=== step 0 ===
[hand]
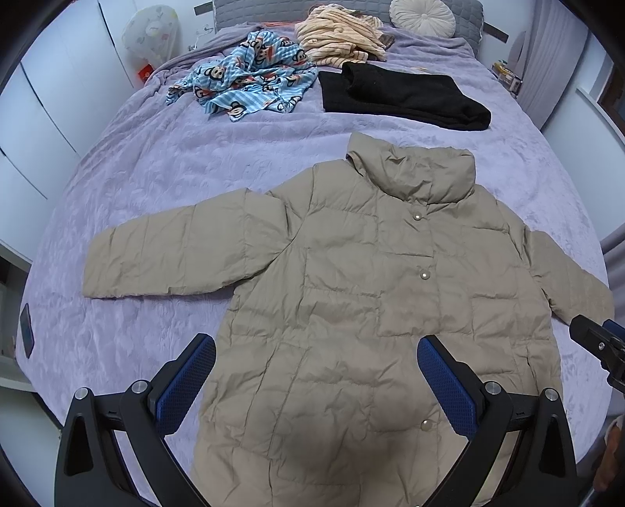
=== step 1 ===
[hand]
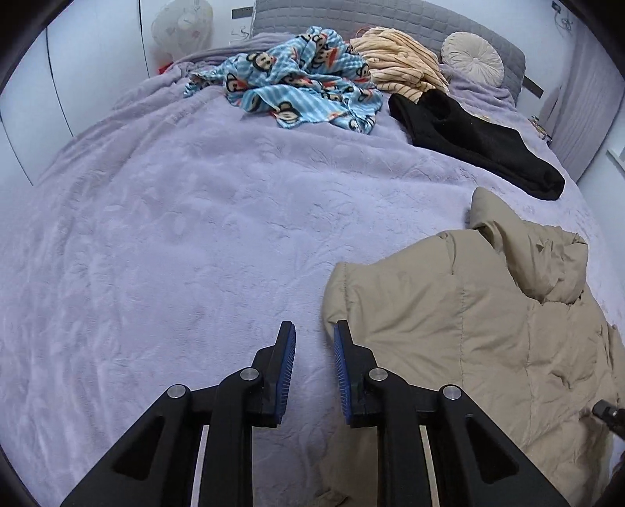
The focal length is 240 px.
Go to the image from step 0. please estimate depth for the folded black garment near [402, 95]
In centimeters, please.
48.5 cm
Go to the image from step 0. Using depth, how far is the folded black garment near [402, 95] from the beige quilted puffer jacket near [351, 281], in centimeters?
53.0 cm
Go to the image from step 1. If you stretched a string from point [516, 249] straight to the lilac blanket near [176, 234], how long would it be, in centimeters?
36.4 cm
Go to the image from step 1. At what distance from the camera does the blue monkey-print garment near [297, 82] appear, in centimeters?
39.1 cm
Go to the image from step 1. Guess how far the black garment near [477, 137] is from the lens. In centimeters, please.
34.0 cm
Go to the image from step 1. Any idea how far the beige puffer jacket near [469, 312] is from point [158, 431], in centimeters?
19.6 cm
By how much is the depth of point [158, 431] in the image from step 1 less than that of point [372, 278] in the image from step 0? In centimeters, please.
26.8 cm
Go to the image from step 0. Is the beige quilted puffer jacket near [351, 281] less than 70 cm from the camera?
yes
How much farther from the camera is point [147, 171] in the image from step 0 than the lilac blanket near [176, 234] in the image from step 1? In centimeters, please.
22.5 cm
